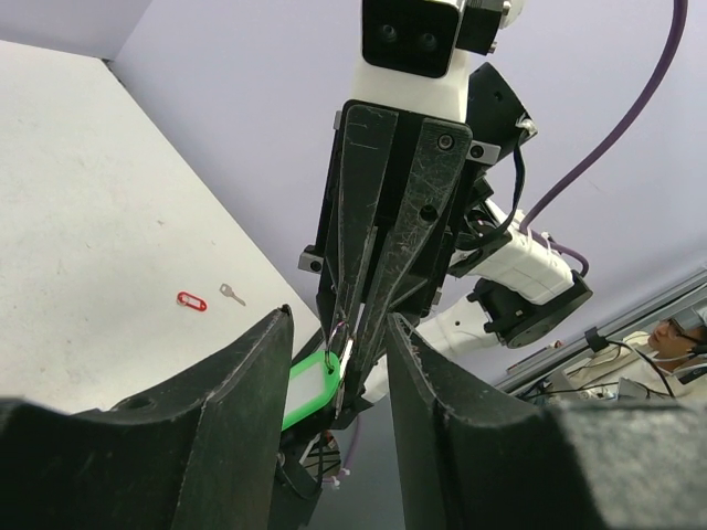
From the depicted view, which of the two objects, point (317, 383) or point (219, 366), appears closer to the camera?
point (219, 366)

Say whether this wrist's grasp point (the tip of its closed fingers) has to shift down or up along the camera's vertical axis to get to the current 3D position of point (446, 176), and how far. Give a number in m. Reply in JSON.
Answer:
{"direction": "up", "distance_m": 0.058}

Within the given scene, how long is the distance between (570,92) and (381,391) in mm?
557

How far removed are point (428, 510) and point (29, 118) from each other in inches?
30.93

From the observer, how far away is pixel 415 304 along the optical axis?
223 millimetres

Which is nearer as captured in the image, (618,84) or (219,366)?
(219,366)

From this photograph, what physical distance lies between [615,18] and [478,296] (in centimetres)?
48.7

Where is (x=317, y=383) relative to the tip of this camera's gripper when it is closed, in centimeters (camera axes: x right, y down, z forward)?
(-0.7, 2.3, 0.4)

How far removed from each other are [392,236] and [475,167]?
0.064 meters

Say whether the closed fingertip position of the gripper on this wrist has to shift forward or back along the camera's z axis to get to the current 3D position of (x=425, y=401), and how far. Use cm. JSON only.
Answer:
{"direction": "back", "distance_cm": 7.4}

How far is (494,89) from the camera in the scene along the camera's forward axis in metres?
0.257

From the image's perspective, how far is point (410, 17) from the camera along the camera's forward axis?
17.9cm

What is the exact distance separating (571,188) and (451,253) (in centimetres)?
60.8

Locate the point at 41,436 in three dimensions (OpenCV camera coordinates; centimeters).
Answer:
(-2.6, 1.4, 3.6)

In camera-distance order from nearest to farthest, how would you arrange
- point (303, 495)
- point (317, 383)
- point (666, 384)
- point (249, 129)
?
point (317, 383), point (303, 495), point (666, 384), point (249, 129)

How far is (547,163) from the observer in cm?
72.7

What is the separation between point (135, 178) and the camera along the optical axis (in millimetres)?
726

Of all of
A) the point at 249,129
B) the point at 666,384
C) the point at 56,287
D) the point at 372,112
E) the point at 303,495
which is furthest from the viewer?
the point at 249,129

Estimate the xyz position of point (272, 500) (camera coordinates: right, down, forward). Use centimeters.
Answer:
(-10.1, 29.6, 55.3)

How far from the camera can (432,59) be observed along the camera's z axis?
194 millimetres

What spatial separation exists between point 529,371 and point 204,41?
89.0 centimetres

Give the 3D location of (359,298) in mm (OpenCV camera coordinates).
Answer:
(3, 12, 179)

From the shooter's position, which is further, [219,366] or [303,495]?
[303,495]

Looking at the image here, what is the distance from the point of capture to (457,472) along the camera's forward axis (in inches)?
2.06

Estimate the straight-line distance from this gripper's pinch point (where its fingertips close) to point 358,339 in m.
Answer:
0.023

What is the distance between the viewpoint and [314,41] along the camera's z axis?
2.569ft

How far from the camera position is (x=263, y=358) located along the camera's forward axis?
0.104m
